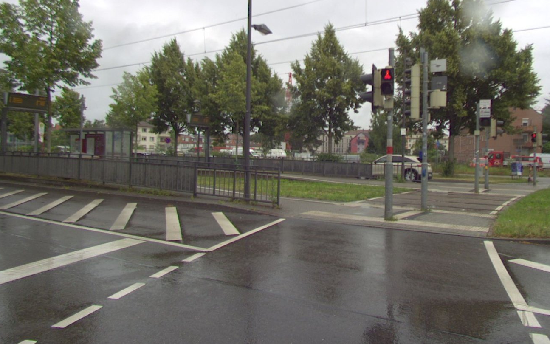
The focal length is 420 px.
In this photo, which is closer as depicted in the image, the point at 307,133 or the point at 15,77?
the point at 15,77

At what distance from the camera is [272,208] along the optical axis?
1016cm

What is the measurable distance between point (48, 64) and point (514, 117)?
98.4ft

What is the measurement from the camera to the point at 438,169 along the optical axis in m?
22.0

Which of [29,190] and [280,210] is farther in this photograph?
[29,190]

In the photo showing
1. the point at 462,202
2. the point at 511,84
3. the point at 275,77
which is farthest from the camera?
the point at 275,77

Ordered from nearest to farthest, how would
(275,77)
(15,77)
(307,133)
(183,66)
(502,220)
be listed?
(502,220) → (15,77) → (307,133) → (275,77) → (183,66)

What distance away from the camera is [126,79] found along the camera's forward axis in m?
31.7

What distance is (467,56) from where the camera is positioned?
2764 centimetres

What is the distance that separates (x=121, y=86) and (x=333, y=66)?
1659cm

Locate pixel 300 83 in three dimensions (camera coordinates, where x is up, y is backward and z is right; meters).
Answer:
(7.05, -34.08, 2.09)

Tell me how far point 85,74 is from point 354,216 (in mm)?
13365

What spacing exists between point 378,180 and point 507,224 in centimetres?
1395

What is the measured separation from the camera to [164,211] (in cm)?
1037

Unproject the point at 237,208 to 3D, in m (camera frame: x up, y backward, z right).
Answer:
(-0.82, -10.05, -0.87)

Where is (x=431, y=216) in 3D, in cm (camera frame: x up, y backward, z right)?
(-98, -956, 357)

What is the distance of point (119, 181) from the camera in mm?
13686

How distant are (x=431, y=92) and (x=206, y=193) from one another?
721 cm

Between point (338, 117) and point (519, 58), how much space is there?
14846 mm

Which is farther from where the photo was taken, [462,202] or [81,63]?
[81,63]

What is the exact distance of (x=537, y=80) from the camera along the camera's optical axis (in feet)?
92.8

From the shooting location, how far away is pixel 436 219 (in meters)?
9.02

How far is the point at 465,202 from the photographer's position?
12954 millimetres
